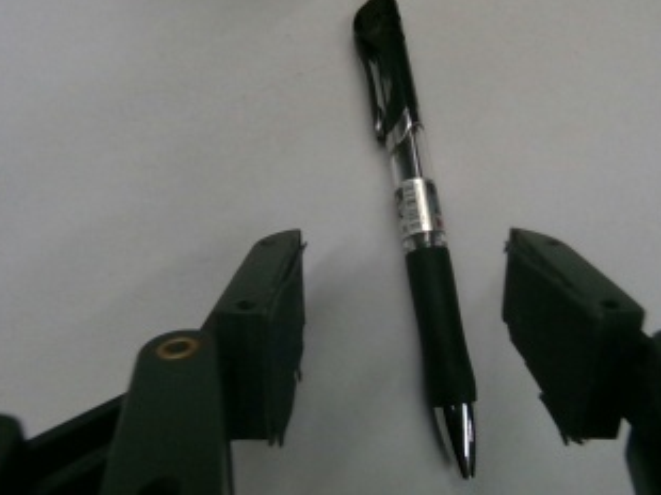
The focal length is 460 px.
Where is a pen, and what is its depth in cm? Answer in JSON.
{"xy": [448, 376], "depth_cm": 11.0}
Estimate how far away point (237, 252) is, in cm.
12.4
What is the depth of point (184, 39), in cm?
14.5
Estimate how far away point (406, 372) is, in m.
0.118
